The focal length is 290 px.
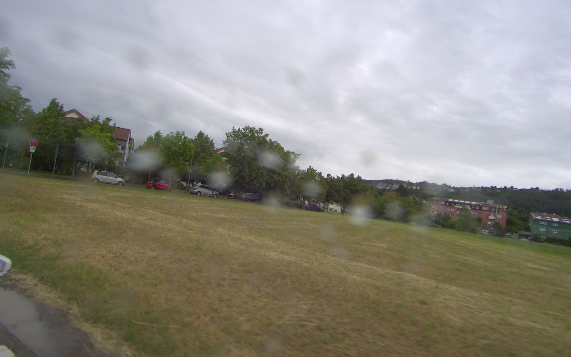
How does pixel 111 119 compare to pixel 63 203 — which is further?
pixel 111 119

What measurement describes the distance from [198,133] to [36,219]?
49475mm

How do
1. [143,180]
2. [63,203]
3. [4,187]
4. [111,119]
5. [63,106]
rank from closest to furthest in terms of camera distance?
1. [63,203]
2. [4,187]
3. [63,106]
4. [111,119]
5. [143,180]

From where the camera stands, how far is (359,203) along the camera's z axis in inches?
2403

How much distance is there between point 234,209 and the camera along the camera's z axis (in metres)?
20.1

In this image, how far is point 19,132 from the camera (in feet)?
123

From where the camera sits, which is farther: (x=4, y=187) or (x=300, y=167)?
(x=300, y=167)

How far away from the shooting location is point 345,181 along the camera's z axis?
6066 cm

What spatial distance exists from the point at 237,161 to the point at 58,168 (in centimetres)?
2416

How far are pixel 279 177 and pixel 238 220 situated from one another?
1134 inches

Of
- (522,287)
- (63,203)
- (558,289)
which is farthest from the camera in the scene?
(63,203)

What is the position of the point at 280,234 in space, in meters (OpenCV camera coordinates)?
(-0.22, 1.67, 10.66)

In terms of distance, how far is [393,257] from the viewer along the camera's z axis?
891 cm

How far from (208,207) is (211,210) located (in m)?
2.00

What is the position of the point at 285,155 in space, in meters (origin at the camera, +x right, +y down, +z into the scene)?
(-0.15, -4.68, 45.60)

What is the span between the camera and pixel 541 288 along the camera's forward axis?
7395 millimetres

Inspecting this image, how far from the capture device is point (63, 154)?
34893mm

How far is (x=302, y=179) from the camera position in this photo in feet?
165

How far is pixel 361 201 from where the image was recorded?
5980 cm

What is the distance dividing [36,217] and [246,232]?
5.39 meters

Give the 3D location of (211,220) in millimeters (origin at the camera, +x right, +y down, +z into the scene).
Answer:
(-2888, 1271, 11298)

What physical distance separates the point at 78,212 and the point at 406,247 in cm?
1204

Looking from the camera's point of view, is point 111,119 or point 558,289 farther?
point 111,119
